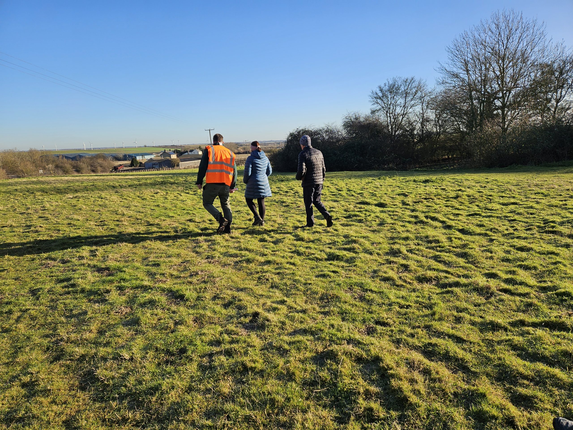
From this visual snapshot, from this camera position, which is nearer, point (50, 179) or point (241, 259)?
point (241, 259)

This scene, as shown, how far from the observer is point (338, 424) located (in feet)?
6.92

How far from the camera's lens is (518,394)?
7.45 ft

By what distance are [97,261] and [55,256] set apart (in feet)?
3.20

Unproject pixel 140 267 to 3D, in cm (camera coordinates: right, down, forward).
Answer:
(-242, 87, 502)

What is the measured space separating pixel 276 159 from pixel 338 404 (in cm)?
2702

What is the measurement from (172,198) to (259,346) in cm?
1024

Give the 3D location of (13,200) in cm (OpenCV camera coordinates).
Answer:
(-1052, -57, 1166)

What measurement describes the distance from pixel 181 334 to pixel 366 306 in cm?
211

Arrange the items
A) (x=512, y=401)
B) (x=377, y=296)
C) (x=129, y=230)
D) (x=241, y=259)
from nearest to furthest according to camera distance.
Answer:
(x=512, y=401)
(x=377, y=296)
(x=241, y=259)
(x=129, y=230)

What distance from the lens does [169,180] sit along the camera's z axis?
62.2 feet

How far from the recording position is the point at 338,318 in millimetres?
3400

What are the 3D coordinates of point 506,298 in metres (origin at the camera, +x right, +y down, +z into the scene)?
(2.66, 1.01, 3.66)

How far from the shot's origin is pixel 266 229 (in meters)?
7.25

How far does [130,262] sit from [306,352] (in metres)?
3.84

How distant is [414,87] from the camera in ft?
106

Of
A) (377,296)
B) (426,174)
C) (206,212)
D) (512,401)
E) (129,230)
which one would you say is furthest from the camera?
(426,174)

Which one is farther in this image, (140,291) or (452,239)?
(452,239)

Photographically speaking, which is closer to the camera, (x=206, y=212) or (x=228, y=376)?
(x=228, y=376)

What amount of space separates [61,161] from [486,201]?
51848 millimetres

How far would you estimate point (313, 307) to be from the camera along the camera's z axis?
364 centimetres

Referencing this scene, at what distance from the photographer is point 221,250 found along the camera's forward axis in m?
5.80

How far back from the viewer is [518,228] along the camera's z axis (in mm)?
6461
